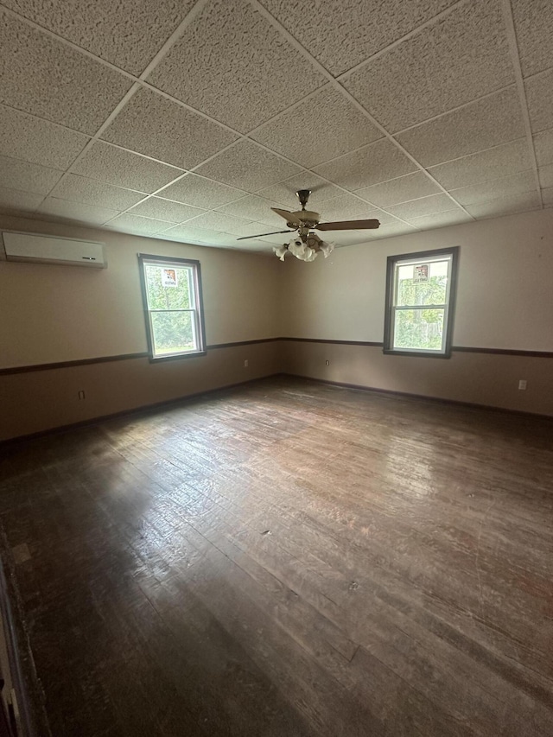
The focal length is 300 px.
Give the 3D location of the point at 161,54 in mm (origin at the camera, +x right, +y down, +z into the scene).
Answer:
(-485, -1320, 1249)

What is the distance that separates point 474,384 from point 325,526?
339 cm

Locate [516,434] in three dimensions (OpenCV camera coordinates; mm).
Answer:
(2698, 739, 3340)

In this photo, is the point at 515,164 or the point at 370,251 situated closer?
the point at 515,164

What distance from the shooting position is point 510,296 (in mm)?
3811

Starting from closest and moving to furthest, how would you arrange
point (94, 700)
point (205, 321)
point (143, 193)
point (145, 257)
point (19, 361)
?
1. point (94, 700)
2. point (143, 193)
3. point (19, 361)
4. point (145, 257)
5. point (205, 321)

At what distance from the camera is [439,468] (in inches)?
106

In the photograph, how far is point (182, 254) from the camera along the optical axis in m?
4.75

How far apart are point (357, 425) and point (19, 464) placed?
370cm

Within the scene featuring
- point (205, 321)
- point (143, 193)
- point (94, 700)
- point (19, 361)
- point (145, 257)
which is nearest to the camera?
point (94, 700)

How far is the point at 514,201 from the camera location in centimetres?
322

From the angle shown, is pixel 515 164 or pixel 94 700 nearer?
pixel 94 700

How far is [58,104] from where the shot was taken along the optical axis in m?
1.52

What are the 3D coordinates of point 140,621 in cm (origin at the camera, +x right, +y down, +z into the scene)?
(-66, 122, 143)

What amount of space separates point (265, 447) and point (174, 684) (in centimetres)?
209

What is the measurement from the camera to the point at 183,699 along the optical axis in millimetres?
1132

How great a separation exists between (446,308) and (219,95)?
3.99 m

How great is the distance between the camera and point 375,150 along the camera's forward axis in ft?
6.79

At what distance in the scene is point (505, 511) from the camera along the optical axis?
2.12 metres

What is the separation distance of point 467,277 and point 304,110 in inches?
138

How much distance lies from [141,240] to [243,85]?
11.1 feet

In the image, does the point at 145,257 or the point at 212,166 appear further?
the point at 145,257

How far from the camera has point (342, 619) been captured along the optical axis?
1415 millimetres
